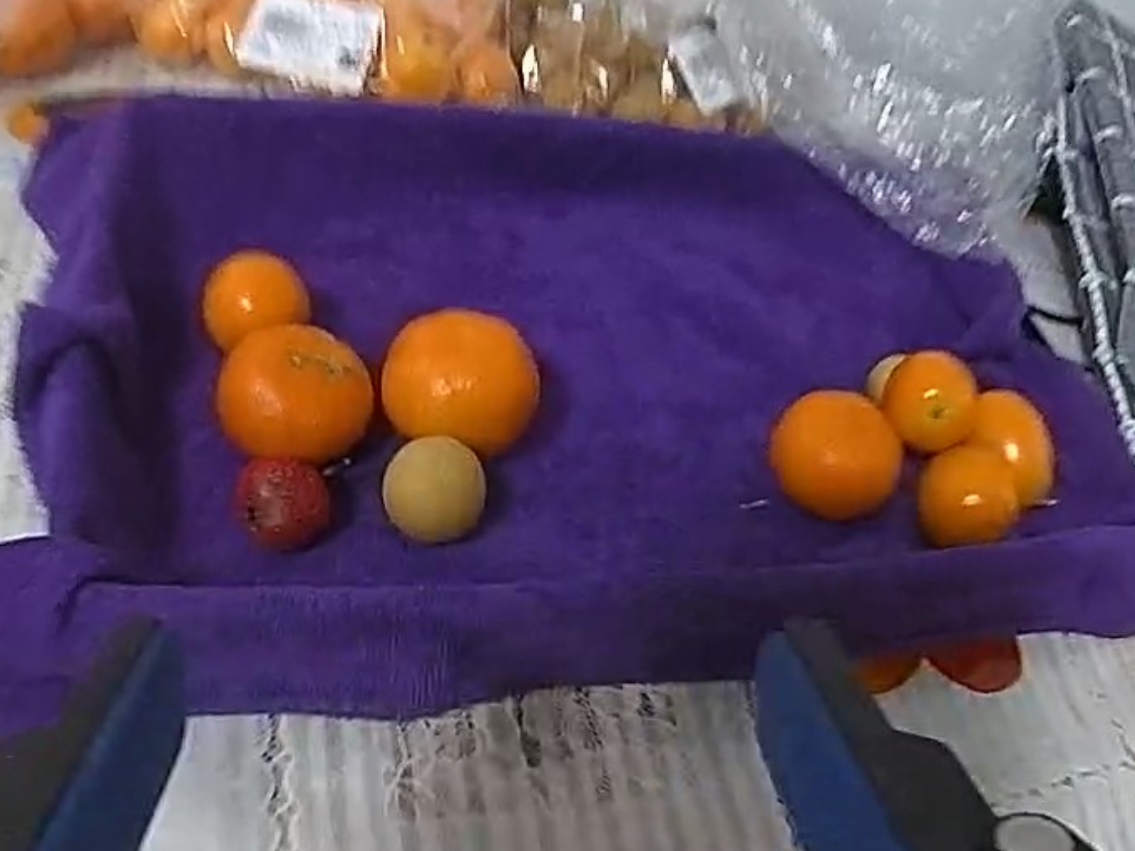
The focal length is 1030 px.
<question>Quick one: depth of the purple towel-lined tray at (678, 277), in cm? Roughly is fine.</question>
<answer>37 centimetres</answer>
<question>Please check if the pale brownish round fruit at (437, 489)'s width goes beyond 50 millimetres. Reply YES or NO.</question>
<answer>NO</answer>
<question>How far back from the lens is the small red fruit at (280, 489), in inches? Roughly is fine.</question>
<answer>10 inches</answer>
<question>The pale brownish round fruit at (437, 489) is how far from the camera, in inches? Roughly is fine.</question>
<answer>10 inches</answer>
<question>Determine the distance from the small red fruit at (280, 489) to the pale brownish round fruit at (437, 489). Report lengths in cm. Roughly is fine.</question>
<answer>4 centimetres</answer>
